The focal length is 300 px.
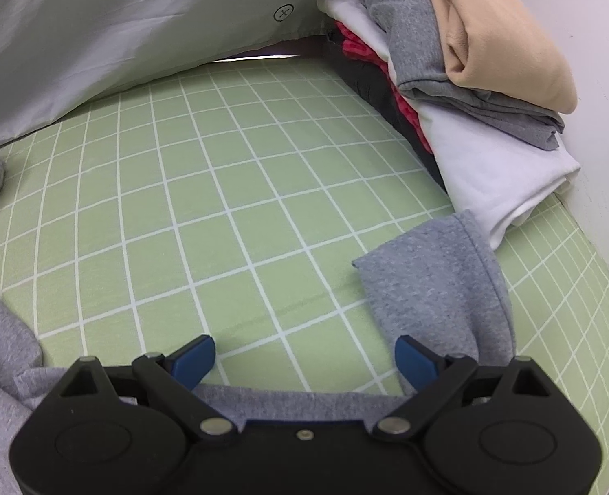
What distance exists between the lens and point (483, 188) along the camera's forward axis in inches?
7.62

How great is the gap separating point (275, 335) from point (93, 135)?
265 mm

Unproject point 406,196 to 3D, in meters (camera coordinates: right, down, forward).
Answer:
(0.087, -0.044, 0.247)

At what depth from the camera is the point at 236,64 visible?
349 millimetres

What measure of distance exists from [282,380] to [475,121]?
0.809 ft

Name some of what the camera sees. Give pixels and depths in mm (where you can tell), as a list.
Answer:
- white wall (603, 144)
- green grid mat (219, 225): 198 mm
- grey sleeve (427, 275): 182 mm

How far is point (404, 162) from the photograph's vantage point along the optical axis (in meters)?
0.28

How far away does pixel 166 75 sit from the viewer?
0.991ft

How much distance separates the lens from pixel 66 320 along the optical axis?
14.0 centimetres

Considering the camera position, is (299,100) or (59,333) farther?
(299,100)

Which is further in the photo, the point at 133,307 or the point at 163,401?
the point at 133,307

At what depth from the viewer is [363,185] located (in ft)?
0.80

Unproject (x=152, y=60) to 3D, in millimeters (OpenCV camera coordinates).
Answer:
(-168, -210, 259)

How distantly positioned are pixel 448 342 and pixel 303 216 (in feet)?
0.42

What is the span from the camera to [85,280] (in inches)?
6.19

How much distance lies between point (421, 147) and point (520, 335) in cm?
18.9

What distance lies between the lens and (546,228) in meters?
0.28

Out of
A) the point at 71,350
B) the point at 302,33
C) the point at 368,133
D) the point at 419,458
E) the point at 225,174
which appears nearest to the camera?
the point at 419,458
